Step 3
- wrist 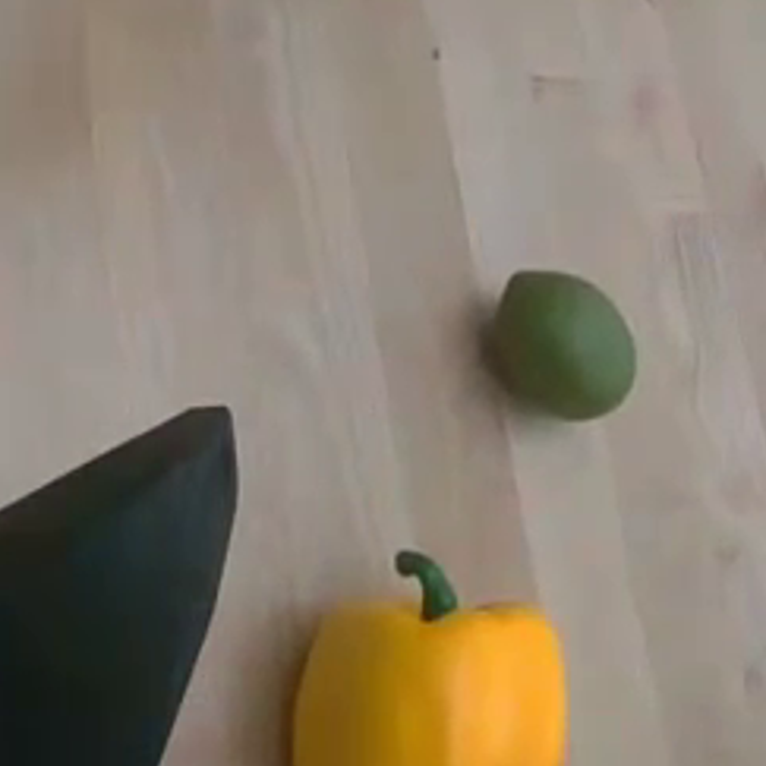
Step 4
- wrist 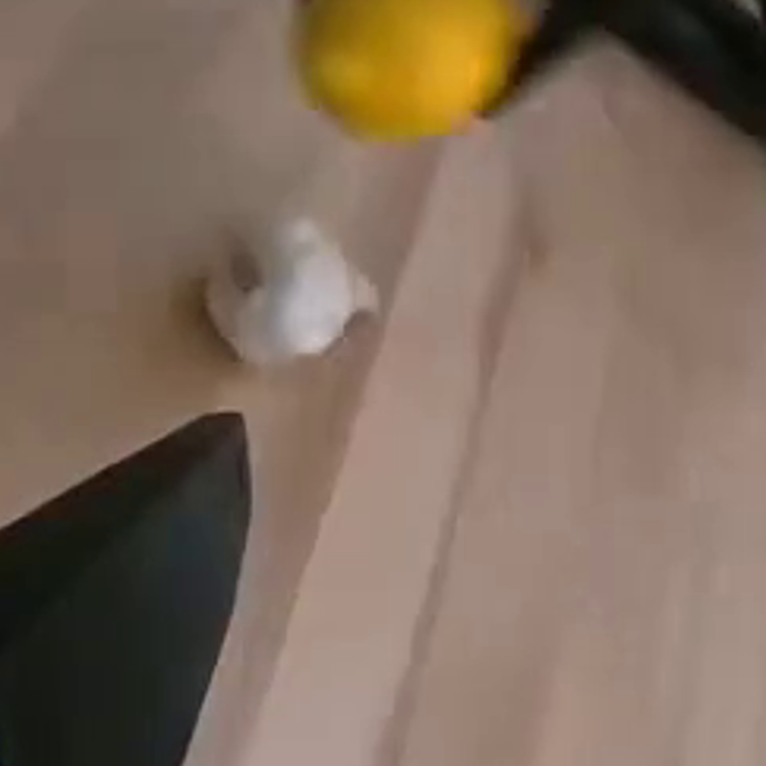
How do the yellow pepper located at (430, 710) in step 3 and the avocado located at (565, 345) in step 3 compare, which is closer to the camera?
the yellow pepper

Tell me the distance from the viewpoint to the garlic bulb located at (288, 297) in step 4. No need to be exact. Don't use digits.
thirty centimetres

